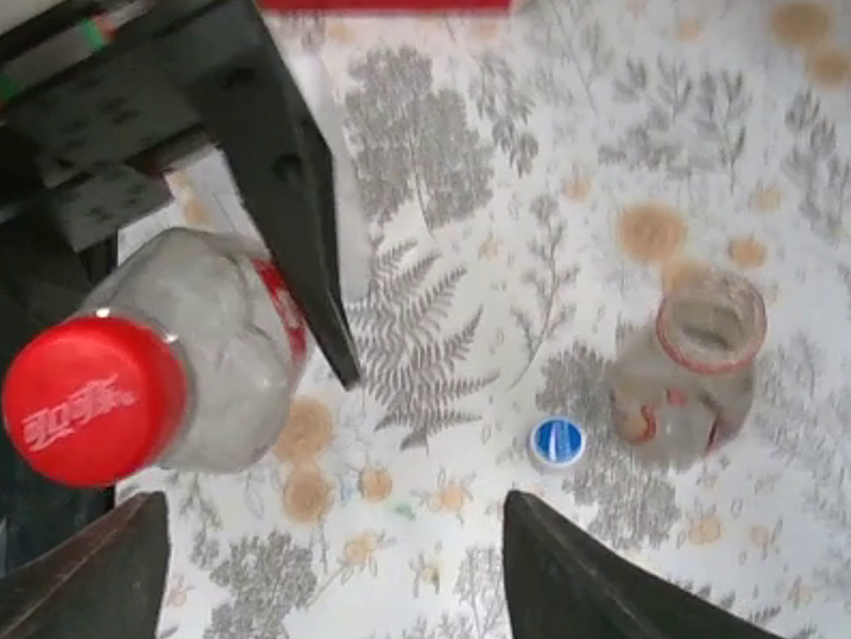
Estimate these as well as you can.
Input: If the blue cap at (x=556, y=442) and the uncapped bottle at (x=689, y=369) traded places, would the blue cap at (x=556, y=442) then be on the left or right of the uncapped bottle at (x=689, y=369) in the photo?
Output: right
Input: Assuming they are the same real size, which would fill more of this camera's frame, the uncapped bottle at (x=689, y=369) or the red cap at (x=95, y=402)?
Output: the red cap
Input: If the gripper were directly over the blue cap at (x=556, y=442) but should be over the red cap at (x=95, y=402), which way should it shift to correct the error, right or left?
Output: left
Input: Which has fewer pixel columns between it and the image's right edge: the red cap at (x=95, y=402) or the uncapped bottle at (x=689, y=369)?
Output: the uncapped bottle
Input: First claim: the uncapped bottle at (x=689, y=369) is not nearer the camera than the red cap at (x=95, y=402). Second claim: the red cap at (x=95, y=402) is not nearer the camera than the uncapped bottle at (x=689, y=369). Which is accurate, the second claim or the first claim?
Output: the first claim
